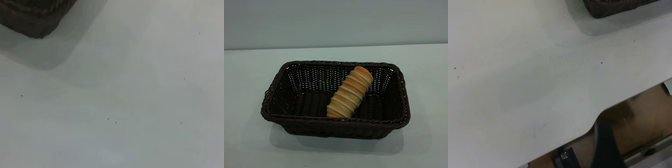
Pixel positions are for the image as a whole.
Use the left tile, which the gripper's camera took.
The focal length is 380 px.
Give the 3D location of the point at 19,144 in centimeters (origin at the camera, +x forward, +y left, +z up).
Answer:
(41.9, 10.3, -6.8)

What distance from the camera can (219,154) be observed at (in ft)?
1.477

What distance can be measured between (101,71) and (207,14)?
0.173 metres

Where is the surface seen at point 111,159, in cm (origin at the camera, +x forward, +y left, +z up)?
(42.7, 0.0, -8.5)

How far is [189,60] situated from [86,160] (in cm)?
18.7

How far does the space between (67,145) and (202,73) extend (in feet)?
0.640

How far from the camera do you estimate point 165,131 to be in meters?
0.453

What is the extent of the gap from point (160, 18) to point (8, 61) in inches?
8.22

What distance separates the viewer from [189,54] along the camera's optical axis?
19.95 inches

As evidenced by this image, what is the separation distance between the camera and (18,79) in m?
0.454

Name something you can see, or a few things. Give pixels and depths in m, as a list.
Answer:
- basket (31, 13): 0.383 m

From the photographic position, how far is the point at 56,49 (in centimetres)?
48.1

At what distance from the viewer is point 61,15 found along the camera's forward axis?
1.297 feet

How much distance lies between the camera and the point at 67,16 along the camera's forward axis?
1.660ft

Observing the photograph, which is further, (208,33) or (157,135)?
(208,33)

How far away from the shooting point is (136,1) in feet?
1.751

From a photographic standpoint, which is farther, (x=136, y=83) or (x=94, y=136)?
(x=136, y=83)

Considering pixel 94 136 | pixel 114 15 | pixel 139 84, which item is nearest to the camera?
pixel 94 136
